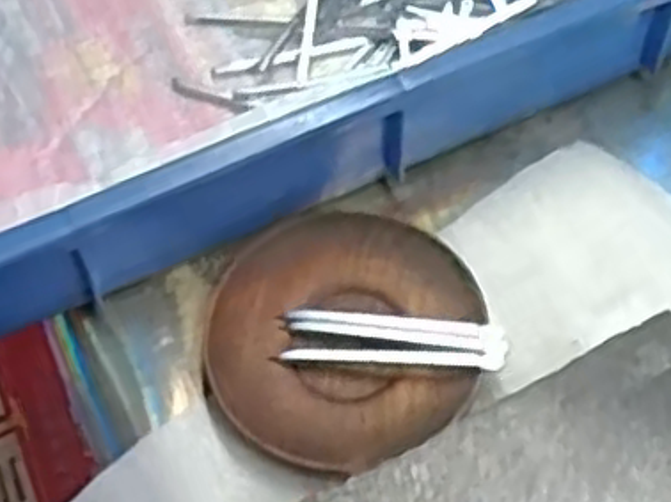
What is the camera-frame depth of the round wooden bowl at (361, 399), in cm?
43.5
